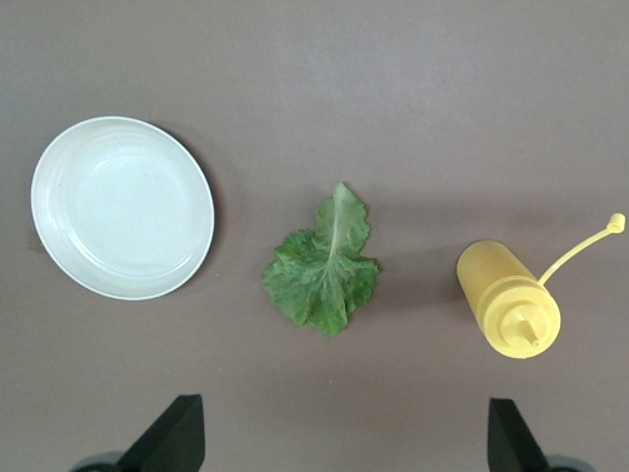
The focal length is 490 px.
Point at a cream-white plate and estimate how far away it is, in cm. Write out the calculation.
Position in the image: (120, 197)
Opposite edges: (31, 208), (213, 208)
Span in pixels = 213 - 31 = 182 px
Physical span ≈ 19.9 cm
Depth = focal length × physical span / span in pixels = 490 × 19.9 / 182 = 53.6 cm
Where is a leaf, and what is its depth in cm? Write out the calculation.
Position in the image: (318, 281)
Opposite edges: (285, 313), (369, 226)
Span in pixels = √((369 - 285)² + (313 - 226)²) = 121 px
Physical span ≈ 13.9 cm
Depth = focal length × physical span / span in pixels = 490 × 13.9 / 121 = 56.3 cm
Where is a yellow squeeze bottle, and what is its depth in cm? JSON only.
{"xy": [518, 313], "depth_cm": 37.4}
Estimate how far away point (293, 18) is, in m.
0.49
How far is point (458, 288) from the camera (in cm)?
54.9
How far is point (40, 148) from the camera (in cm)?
52.8
